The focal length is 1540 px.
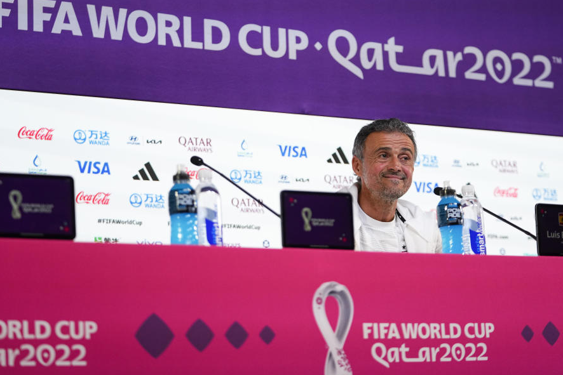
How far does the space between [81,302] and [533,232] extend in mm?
6566

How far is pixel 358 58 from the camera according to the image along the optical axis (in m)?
8.66

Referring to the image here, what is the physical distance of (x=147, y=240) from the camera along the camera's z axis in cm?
757

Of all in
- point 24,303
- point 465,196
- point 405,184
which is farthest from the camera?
point 405,184

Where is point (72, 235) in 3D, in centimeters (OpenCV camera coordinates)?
(-42, 10, 308)

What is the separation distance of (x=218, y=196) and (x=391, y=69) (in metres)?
4.79

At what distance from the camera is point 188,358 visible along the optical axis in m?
3.03

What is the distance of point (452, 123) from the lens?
29.3 ft

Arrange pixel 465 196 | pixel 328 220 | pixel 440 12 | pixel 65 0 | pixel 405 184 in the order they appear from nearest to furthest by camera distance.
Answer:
1. pixel 328 220
2. pixel 465 196
3. pixel 405 184
4. pixel 65 0
5. pixel 440 12

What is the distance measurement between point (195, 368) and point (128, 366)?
17cm

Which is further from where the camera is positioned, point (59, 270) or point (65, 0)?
point (65, 0)

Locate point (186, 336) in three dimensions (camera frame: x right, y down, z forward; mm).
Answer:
(-188, 296, 3053)

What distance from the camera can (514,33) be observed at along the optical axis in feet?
30.7

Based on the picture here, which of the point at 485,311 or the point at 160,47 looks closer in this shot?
the point at 485,311

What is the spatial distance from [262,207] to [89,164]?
1046mm

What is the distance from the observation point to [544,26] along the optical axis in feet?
31.2

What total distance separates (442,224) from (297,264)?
1.54 meters

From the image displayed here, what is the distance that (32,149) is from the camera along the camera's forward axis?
7.28 metres

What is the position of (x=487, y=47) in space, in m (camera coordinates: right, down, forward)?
(1.23, -0.84, 9.20)

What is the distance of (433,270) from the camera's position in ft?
11.7

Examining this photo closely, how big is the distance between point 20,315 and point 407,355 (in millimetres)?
976

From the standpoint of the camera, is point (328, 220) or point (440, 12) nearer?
point (328, 220)

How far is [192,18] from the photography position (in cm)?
808
